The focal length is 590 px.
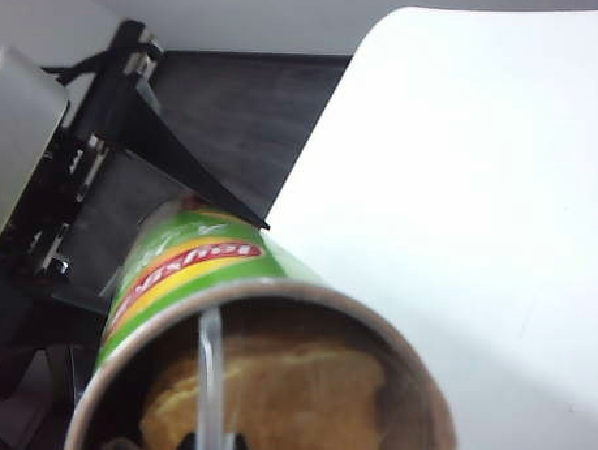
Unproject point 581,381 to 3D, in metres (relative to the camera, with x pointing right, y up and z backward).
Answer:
(0.157, -0.087, -0.341)

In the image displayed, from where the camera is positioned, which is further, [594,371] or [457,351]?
[457,351]

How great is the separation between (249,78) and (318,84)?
20.64 inches

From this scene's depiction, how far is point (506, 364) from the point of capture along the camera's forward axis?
0.376m

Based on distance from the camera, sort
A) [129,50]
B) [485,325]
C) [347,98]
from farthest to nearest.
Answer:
[347,98], [485,325], [129,50]

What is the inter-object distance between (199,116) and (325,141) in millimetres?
2131

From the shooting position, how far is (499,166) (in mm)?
447

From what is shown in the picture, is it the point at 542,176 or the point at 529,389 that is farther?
the point at 542,176

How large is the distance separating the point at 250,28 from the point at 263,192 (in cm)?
60.6

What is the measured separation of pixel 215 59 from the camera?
281.4 cm

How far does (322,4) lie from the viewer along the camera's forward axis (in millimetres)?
1578

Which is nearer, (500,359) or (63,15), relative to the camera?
(500,359)

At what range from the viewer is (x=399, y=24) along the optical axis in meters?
0.623

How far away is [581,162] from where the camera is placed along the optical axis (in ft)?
1.312

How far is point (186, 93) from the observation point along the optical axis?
2903 mm

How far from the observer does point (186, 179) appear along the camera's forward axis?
25.4 centimetres

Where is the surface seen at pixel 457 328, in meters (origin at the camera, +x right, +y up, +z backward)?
(0.108, -0.070, -0.412)

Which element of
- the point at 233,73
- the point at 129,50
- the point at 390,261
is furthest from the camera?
the point at 233,73

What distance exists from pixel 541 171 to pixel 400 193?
122 millimetres

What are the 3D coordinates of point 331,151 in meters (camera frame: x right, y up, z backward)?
(0.033, 0.075, -0.610)

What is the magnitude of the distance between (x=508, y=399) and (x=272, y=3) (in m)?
1.597

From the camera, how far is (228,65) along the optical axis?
8.707 feet

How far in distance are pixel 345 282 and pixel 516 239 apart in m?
0.153
